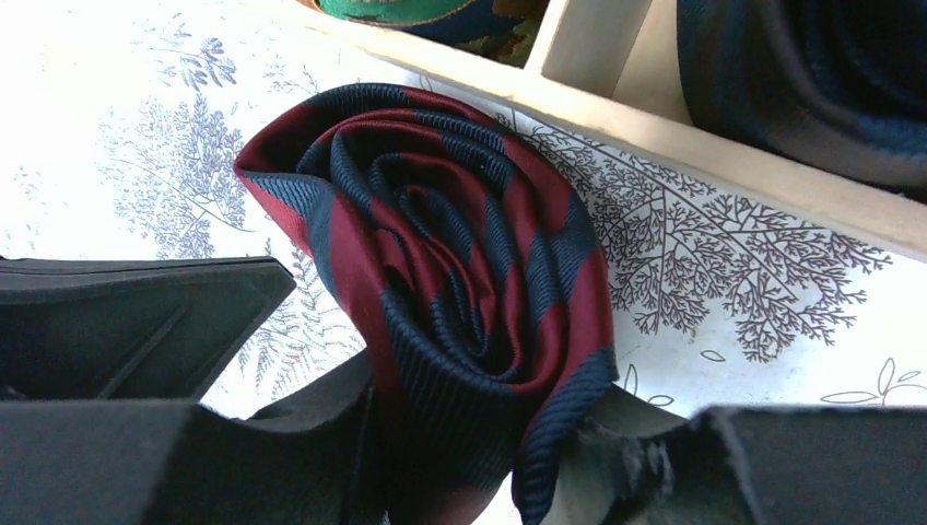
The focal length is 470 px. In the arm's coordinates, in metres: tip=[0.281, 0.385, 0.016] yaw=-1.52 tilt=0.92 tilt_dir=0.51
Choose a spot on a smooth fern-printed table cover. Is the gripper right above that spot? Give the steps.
Smooth fern-printed table cover: pixel (767, 308)
Going straight down, the gripper lands at: (465, 326)
Offset right in the picture ≈ 0.081 m
Offset up in the picture ≈ 0.009 m
Picture right, in the arm's axes = (cos(yaw), sin(yaw)) = (cos(-1.52), sin(-1.52)) = (0.051, -0.999)
Picture up, in the arm's axes = (-sin(yaw), cos(yaw)) = (0.999, 0.051)
Move = offset right × picture right + offset up × picture up = 0.081 × (0.051, -0.999) + 0.009 × (0.999, 0.051) = (0.013, -0.080) m
Goal = tip + move = (0.281, 0.385) + (0.013, -0.080) = (0.294, 0.305) m
Distance to move = √(0.013² + (-0.080)²) = 0.081 m
Lined up (within 0.02 m)? 0.081 ≥ 0.02, so no
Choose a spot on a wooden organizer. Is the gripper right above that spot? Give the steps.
Wooden organizer: pixel (607, 41)
Going straight down, the gripper lands at: (465, 326)
Offset right in the picture ≈ 0.047 m
Offset up in the picture ≈ 0.073 m
Picture right, in the arm's axes = (cos(yaw), sin(yaw)) = (cos(-1.52), sin(-1.52)) = (0.051, -0.999)
Picture up, in the arm's axes = (-sin(yaw), cos(yaw)) = (0.999, 0.051)
Move = offset right × picture right + offset up × picture up = 0.047 × (0.051, -0.999) + 0.073 × (0.999, 0.051) = (0.075, -0.043) m
Goal = tip + move = (0.281, 0.385) + (0.075, -0.043) = (0.356, 0.342) m
Distance to move = √(0.075² + (-0.043)²) = 0.086 m
Lined up (within 0.02 m)? 0.086 ≥ 0.02, so no
